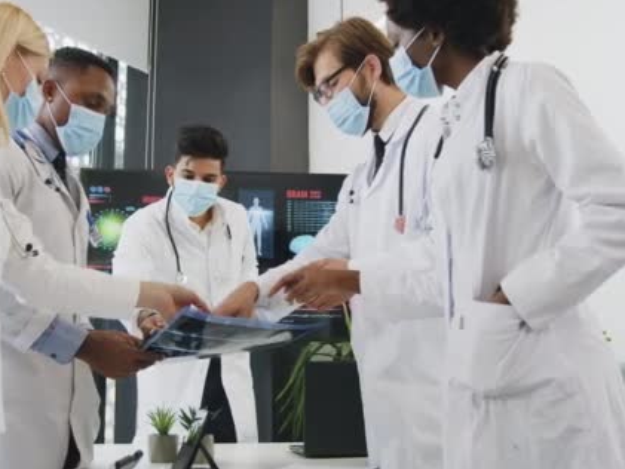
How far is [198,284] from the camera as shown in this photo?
9.45ft

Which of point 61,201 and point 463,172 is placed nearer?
point 463,172

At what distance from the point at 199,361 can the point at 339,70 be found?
137 cm

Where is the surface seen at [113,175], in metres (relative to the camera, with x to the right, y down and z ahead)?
(-1.03, -0.30, 3.59)

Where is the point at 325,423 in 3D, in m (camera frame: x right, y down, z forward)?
(0.03, 0.47, 1.73)

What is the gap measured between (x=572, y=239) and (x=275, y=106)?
12.0 ft

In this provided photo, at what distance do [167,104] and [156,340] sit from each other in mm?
3467

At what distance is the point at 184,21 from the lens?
4.81 meters

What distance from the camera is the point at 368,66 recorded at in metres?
1.96

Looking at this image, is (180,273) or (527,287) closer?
(527,287)

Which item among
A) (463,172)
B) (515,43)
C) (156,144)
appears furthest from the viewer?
(156,144)

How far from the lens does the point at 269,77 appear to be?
14.8 feet

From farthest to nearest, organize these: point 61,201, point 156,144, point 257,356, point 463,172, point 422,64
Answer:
point 156,144 > point 257,356 > point 61,201 > point 422,64 > point 463,172

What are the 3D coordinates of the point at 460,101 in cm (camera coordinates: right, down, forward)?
(27, -24, 127)

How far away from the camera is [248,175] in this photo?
363cm

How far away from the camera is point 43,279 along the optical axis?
158cm

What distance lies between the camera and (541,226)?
1123mm

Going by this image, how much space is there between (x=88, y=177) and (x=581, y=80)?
92.6 inches

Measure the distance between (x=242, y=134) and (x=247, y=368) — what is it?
205 centimetres

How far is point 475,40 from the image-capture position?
52.4 inches

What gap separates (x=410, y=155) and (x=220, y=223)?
1446 millimetres

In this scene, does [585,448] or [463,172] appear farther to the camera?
[463,172]

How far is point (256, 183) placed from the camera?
3.62 m
